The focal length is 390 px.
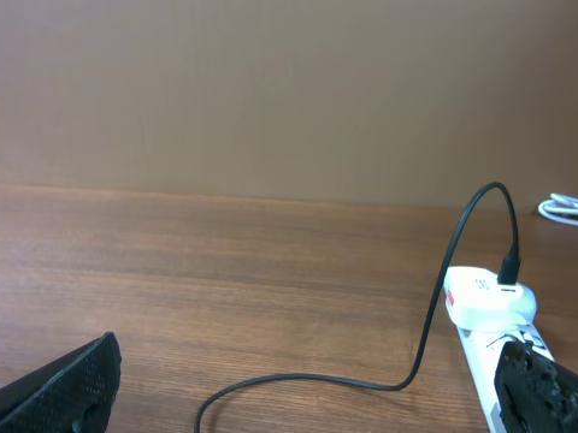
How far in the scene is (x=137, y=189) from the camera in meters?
0.679

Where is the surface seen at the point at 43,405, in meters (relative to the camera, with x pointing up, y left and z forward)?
(-0.033, 0.043, 0.071)

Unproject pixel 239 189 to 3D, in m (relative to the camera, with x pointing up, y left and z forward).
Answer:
(0.045, 0.082, 0.655)

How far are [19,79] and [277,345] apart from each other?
584mm

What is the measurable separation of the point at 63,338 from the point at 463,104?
22.23 inches

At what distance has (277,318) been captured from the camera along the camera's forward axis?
0.386m

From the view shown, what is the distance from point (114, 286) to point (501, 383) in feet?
1.376

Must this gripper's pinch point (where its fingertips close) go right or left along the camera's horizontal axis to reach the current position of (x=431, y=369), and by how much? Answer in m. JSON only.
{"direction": "right", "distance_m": 0.116}

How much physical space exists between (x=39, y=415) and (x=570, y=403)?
9.4 cm

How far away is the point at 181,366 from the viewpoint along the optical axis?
1.091 ft

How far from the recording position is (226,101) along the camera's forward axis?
1.945ft

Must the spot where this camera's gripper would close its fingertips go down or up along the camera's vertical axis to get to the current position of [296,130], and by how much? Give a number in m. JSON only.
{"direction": "up", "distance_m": 0.166}

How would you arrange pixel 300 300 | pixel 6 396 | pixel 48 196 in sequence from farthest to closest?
pixel 48 196 > pixel 300 300 > pixel 6 396

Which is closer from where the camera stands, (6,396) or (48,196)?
(6,396)

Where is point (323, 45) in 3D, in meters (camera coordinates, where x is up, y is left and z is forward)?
(0.239, -0.048, 0.540)

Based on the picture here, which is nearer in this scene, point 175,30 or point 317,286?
point 317,286

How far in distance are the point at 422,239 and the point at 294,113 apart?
0.862 ft

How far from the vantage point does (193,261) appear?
47.7 centimetres

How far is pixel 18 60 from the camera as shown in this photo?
0.605 m

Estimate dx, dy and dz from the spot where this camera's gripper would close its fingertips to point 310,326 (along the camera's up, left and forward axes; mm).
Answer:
(-71, -16, 280)

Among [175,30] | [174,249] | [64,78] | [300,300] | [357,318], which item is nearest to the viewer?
[357,318]

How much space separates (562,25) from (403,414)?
0.526 meters

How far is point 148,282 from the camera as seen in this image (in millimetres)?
442

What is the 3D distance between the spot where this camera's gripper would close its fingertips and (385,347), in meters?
0.280

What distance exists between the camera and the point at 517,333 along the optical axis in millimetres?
320

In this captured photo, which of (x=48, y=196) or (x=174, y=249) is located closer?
(x=174, y=249)

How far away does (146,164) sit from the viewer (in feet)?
2.152
